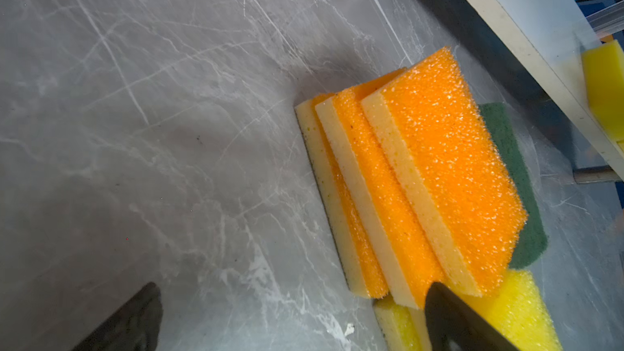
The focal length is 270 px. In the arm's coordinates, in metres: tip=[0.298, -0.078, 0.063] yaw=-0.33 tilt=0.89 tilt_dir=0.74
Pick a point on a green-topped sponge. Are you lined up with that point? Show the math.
Green-topped sponge: pixel (533, 240)
Going straight down, the gripper lands at: (237, 279)
Error right in the picture ≈ 0.208 m
Error up in the picture ≈ 0.013 m
Picture right, in the arm's axes = (cos(yaw), sin(yaw)) = (cos(-0.33), sin(-0.33)) = (0.946, -0.324)
Picture up, in the arm's axes = (-sin(yaw), cos(yaw)) = (0.324, 0.946)
Move = error right × picture right + error up × picture up = 0.208 × (0.946, -0.324) + 0.013 × (0.324, 0.946) = (0.201, -0.055) m
New position = tip + move = (0.298, -0.078) + (0.201, -0.055) = (0.499, -0.133) m
Distance to move = √(0.201² + (-0.055)²) = 0.208 m
Lined up (within 0.02 m)? 0.208 ≥ 0.02, so no
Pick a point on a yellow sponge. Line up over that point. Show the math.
Yellow sponge: pixel (620, 108)
Going straight down, the gripper lands at: (237, 279)
Error right in the picture ≈ 0.385 m
Error up in the picture ≈ 0.136 m
Picture right, in the arm's axes = (cos(yaw), sin(yaw)) = (cos(-0.33), sin(-0.33)) = (0.946, -0.324)
Picture up, in the arm's axes = (-sin(yaw), cos(yaw)) = (0.324, 0.946)
Move = error right × picture right + error up × picture up = 0.385 × (0.946, -0.324) + 0.136 × (0.324, 0.946) = (0.408, 0.004) m
New position = tip + move = (0.298, -0.078) + (0.408, 0.004) = (0.706, -0.074) m
Distance to move = √(0.408² + 0.004²) = 0.408 m
Lined up already (within 0.02 m)? 0.408 ≥ 0.02, so no
